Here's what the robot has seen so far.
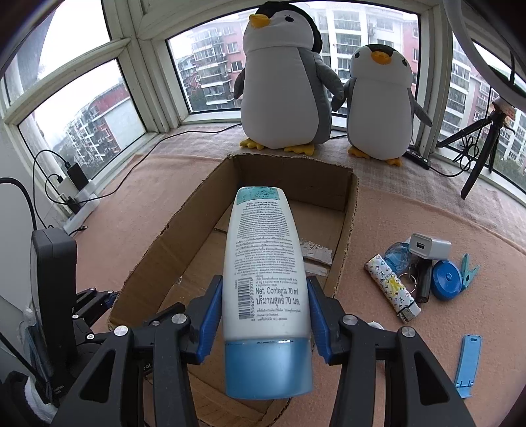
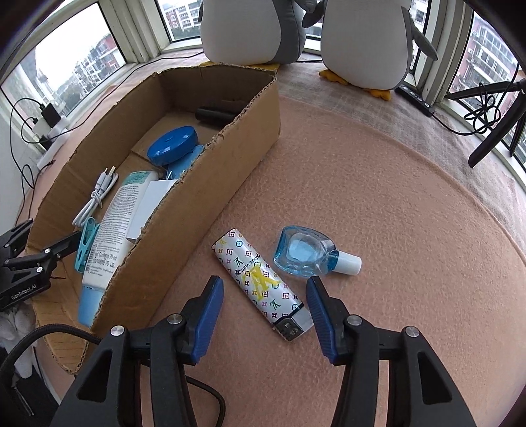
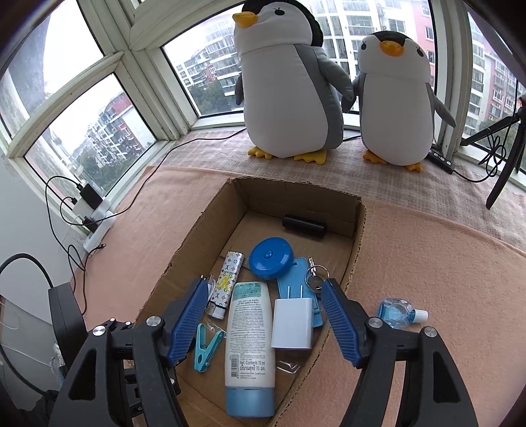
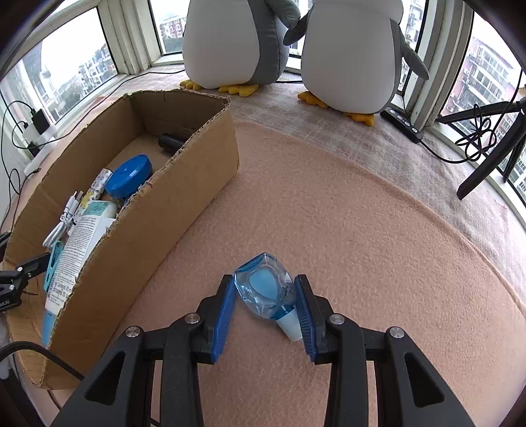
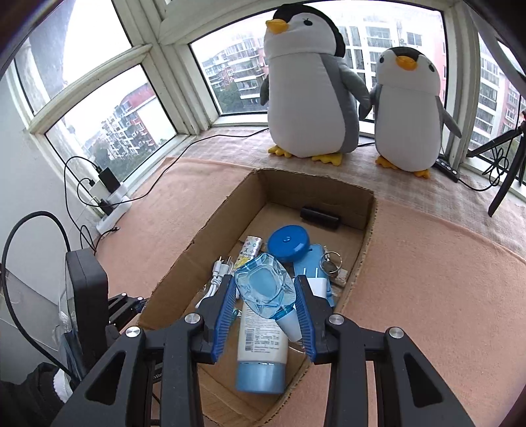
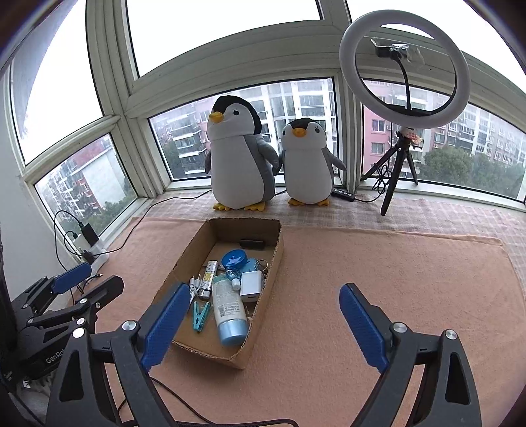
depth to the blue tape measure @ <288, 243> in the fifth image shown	9 inches
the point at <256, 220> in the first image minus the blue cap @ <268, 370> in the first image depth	2 inches
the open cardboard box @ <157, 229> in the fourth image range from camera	4 inches
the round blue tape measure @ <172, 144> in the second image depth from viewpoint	6 inches
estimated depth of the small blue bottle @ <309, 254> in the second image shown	5 inches
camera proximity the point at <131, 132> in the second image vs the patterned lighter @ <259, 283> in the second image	the patterned lighter @ <259, 283> in the second image
